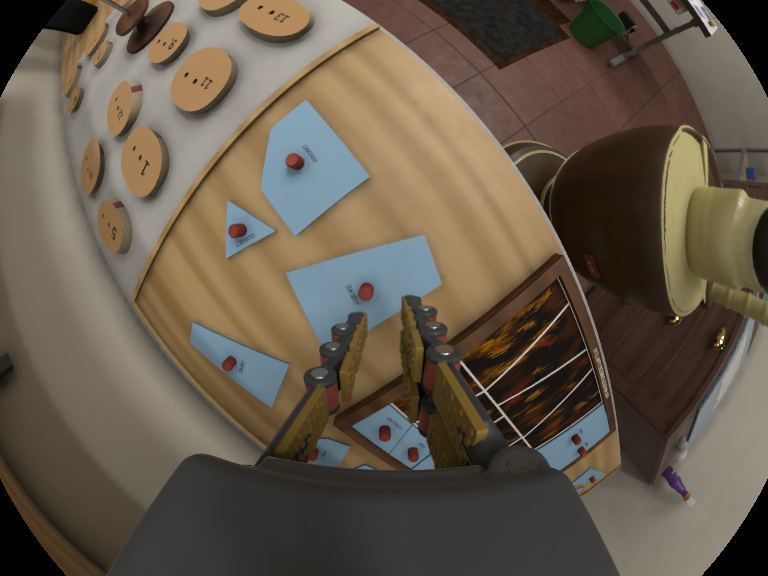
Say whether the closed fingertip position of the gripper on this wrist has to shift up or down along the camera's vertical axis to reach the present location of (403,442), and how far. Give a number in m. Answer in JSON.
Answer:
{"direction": "down", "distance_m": 0.151}

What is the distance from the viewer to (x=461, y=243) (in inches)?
8.75

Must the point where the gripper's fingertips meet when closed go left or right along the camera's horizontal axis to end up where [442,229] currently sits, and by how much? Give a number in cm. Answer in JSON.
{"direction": "right", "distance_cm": 5.2}

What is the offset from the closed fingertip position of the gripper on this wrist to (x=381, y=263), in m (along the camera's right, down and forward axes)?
(-0.002, -0.053, 0.058)

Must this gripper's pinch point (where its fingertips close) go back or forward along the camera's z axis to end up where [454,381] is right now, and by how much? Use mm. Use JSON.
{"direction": "back", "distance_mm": 86}

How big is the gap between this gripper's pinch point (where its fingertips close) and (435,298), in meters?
0.088

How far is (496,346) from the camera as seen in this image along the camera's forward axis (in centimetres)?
23.6

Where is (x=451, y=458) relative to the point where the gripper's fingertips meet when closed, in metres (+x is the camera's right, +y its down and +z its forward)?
(0.024, 0.028, -0.091)

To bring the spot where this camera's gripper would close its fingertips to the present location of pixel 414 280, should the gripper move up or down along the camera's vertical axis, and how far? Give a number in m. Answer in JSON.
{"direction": "up", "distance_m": 0.038}

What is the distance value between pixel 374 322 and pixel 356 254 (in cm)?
6.5

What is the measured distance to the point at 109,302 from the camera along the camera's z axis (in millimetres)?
222

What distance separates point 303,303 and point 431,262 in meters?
0.123

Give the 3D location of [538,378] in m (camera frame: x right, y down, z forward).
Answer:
(0.177, 0.104, 0.248)

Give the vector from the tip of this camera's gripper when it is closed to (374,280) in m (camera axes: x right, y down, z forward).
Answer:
(-0.008, -0.038, 0.062)

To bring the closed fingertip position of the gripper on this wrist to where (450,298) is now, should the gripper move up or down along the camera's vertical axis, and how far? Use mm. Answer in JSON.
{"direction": "up", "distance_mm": 21}

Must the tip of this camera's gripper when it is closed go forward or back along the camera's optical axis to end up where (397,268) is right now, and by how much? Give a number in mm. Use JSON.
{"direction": "forward", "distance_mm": 59}

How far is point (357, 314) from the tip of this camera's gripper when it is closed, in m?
0.024

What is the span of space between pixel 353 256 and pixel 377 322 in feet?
0.213

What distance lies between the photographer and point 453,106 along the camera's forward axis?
0.617 ft

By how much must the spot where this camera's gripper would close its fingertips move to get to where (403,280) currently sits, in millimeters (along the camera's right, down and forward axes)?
(18, -38, 62)
